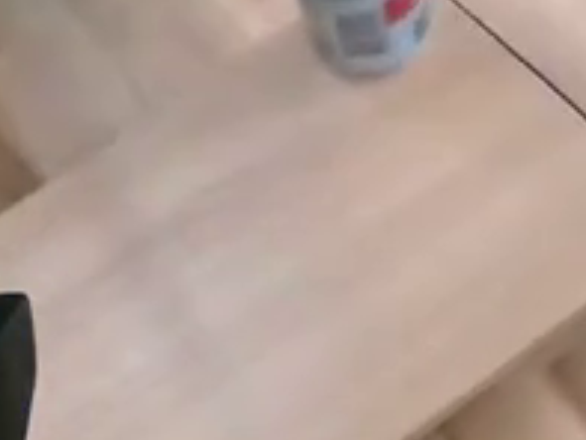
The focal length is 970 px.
Based on this photo, what's the distance between pixel (55, 349) and pixel (527, 373), in mm? Digits only.
195
Not the pixel distance, the real one: how far is pixel (575, 13) from pixel (498, 432), in mm? Digits only.
216
How far is pixel (236, 319) from pixel (153, 16), in mm? Digits only.
231
What is the distance between the camera and pixel (236, 319), in mm? Digits only.
389
Which is the closer of the two, pixel (527, 373) or pixel (153, 16)?
pixel (527, 373)
